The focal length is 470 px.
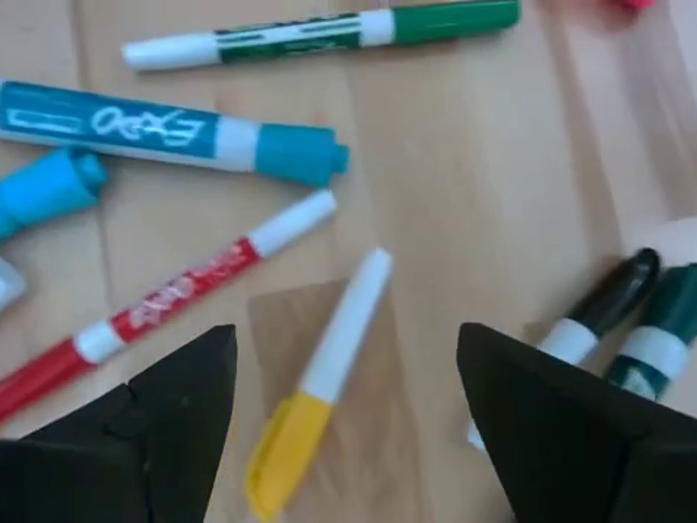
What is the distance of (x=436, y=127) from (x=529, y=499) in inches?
4.86

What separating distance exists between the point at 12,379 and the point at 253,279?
0.08m

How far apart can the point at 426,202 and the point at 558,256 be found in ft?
0.16

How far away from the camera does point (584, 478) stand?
2.72 inches

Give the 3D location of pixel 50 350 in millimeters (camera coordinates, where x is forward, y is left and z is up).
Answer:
(131, 88, -26)

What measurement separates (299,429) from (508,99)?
5.31 inches

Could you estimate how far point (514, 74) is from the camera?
0.579ft

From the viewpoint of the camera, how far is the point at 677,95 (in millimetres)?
186

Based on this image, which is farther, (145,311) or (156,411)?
(145,311)

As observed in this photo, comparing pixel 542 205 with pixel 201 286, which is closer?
pixel 201 286

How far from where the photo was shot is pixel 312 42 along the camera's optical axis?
158 millimetres

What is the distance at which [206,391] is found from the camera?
0.08 meters

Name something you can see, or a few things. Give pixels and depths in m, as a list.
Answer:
- yellow cap (291, 448): 0.137 m
- thin red marker (154, 308): 0.137 m

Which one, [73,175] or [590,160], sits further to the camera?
[590,160]

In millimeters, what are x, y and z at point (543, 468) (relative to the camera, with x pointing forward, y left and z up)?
(78, -31, -33)

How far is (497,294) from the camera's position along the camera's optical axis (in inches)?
6.47

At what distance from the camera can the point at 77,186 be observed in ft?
0.44

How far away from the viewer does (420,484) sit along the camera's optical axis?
151 millimetres
